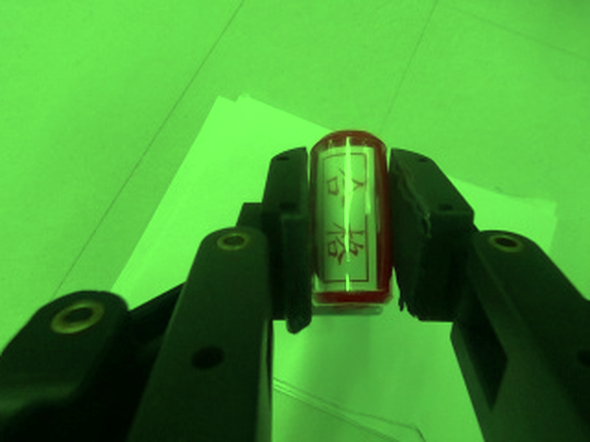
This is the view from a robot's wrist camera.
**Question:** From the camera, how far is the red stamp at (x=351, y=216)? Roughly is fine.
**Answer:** Maybe 0.10 m.

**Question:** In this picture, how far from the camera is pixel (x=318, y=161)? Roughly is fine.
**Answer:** It's about 0.11 m away.

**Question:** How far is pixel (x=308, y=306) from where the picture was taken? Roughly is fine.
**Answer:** 0.09 m or so.

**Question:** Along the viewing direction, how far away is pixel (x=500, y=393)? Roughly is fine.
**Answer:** Roughly 0.06 m from the viewpoint.

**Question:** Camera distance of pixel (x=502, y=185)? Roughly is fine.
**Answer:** I'd estimate 0.18 m.

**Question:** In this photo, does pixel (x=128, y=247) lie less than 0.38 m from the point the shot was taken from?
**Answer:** Yes.

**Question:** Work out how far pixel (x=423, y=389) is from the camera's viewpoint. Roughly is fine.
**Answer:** Maybe 0.15 m.

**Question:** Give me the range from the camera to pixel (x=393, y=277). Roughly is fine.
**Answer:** That's 0.11 m.

